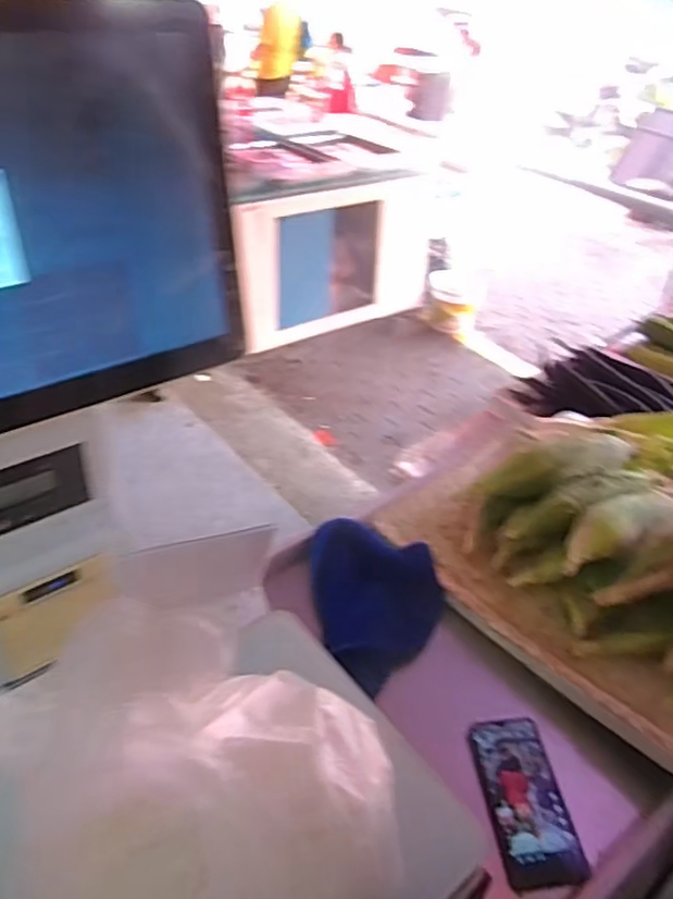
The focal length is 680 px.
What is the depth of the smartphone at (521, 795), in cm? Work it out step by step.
Edges: (501, 718), (554, 889)
Physical size across the line of sight: about 18.4 cm
Apparent size = sqrt((554 - 501)^2 + (889 - 718)^2) = 179 px
Distance = focal length * physical size / apparent size = 680 * 18.4 / 179 = 69.9 cm
